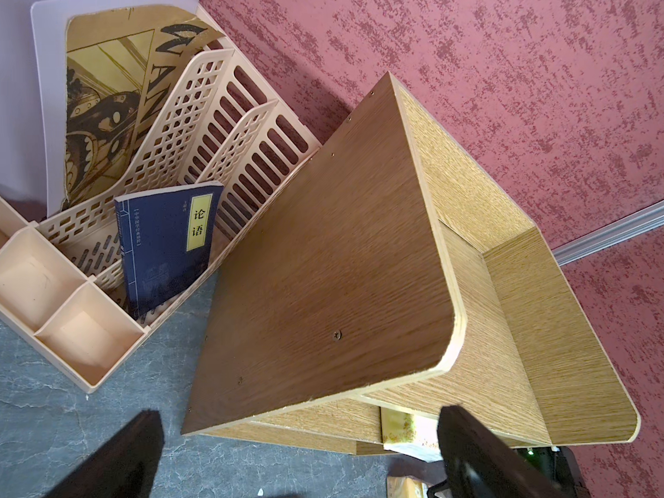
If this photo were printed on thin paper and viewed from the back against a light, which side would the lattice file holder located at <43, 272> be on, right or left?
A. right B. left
A.

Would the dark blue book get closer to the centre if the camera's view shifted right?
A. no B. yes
A.

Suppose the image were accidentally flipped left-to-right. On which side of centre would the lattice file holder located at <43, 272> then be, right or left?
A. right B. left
A.

